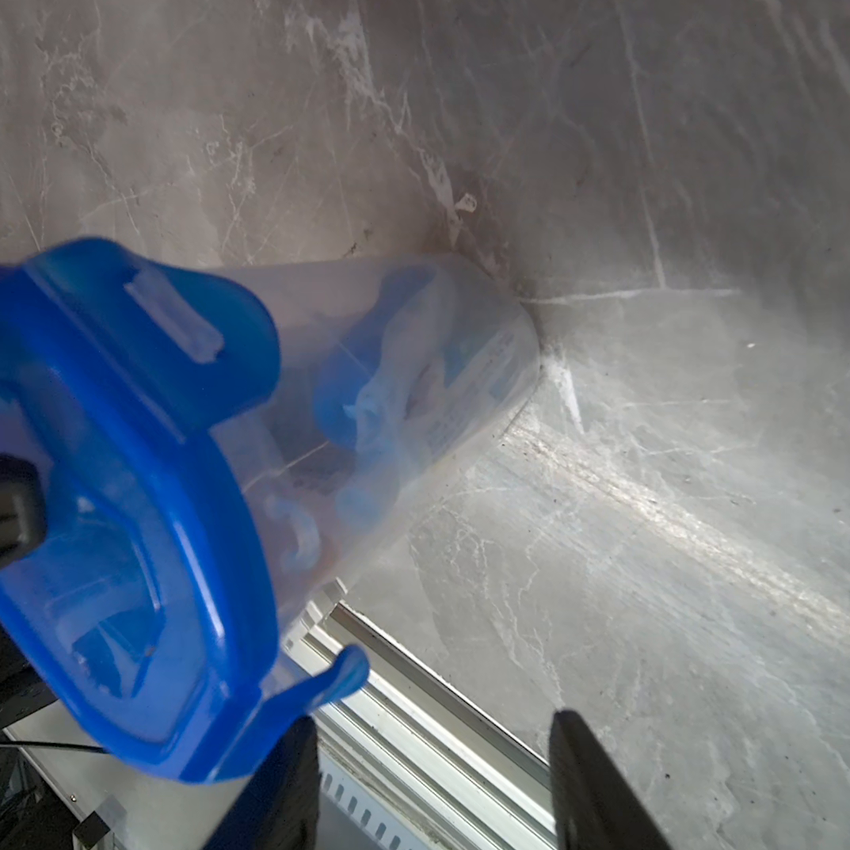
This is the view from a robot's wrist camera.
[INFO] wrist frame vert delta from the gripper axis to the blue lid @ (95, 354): up 6.6 centimetres
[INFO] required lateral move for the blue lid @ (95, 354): left
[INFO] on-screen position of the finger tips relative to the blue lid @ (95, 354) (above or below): below
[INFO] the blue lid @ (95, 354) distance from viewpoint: 6.8 centimetres
